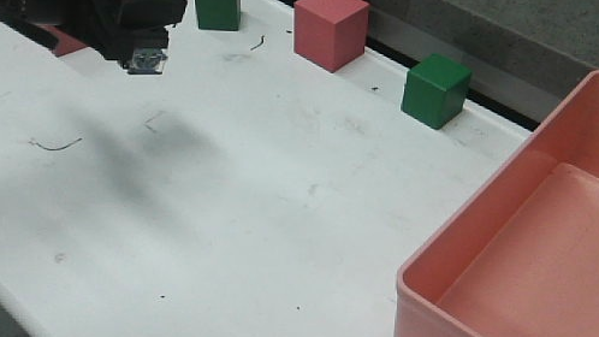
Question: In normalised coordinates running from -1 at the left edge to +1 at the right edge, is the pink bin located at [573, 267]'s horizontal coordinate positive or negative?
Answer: positive

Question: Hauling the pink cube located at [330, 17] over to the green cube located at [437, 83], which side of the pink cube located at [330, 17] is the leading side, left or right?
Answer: right

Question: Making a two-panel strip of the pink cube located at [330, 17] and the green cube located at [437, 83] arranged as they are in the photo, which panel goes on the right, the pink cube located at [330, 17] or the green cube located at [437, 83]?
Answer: the green cube

